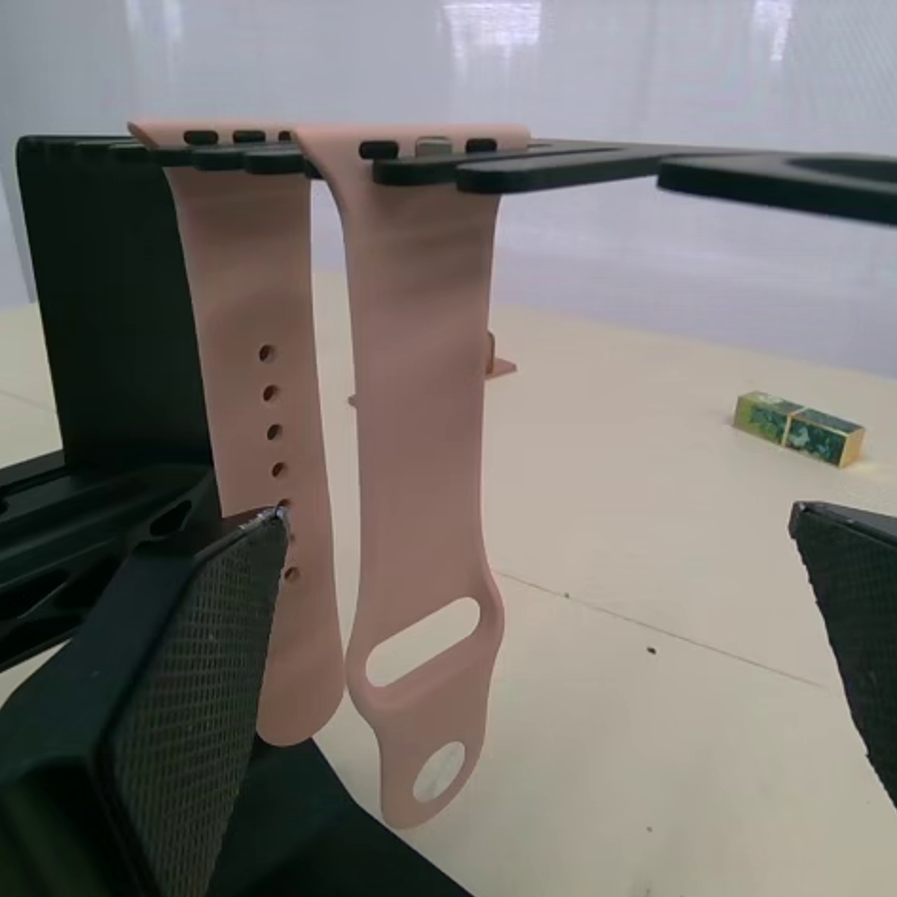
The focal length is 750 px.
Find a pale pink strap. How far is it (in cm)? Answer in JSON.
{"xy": [243, 222], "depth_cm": 10.8}
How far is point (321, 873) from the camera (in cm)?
18.1
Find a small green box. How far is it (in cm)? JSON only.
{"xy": [782, 421], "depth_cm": 44.3}
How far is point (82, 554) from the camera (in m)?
0.121
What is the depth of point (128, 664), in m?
0.061
